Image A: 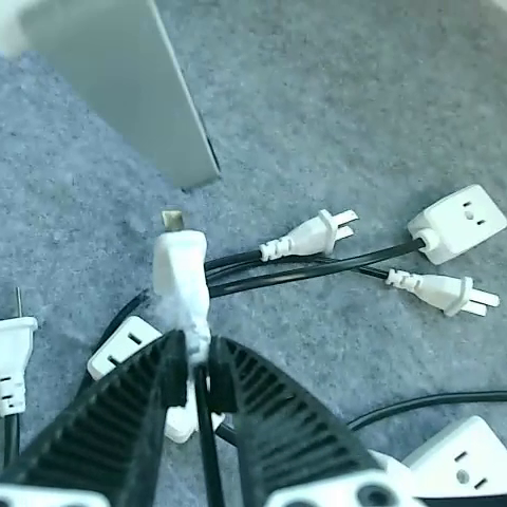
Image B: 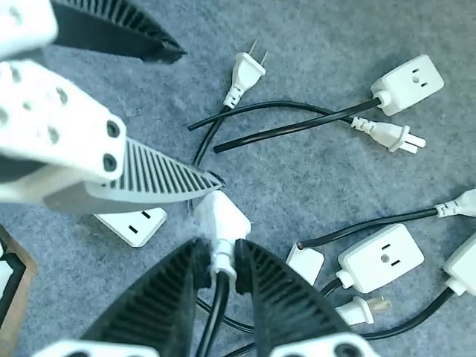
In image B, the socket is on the left.
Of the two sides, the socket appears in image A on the right.
